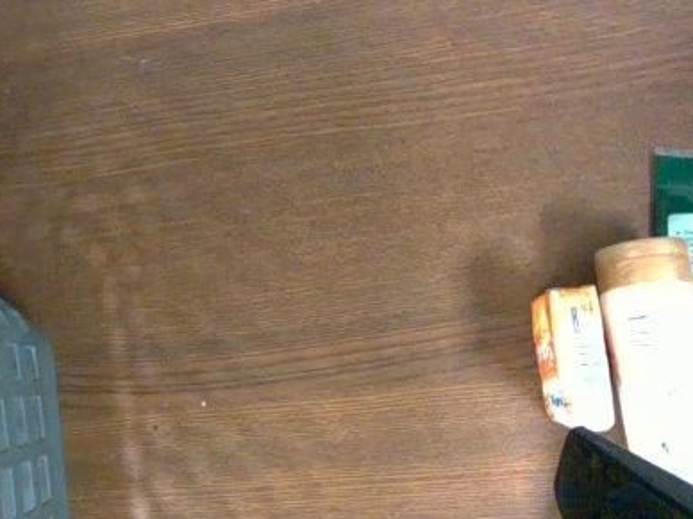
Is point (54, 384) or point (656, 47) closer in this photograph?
point (54, 384)

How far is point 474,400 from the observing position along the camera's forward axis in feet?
1.23

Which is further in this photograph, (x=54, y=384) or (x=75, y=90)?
(x=75, y=90)

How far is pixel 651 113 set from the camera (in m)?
0.40

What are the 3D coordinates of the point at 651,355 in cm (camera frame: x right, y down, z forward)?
(16.0, 5.1, 32.8)

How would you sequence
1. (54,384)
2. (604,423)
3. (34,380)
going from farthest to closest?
1. (54,384)
2. (34,380)
3. (604,423)

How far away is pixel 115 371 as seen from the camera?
38.6cm

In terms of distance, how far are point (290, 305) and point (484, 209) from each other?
0.470 feet

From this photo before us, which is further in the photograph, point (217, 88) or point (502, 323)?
point (217, 88)

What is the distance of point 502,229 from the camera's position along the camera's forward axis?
39.2 cm

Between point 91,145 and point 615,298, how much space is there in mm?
363

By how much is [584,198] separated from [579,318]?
100mm

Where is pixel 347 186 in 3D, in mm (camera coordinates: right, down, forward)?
(-1, -50, 402)

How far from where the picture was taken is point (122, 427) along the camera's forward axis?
0.38 meters

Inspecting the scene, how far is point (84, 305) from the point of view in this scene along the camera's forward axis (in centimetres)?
39.4

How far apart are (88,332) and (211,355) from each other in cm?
9.2

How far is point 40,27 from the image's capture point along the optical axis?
0.43 metres

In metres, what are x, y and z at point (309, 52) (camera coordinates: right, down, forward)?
(-0.028, -0.150, 0.420)

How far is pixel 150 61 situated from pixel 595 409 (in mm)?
375

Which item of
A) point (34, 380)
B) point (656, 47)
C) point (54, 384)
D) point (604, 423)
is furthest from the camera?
point (656, 47)

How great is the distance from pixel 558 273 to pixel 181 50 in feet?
1.01

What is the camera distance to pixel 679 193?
1.274 ft

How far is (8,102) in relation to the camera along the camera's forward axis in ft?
1.39
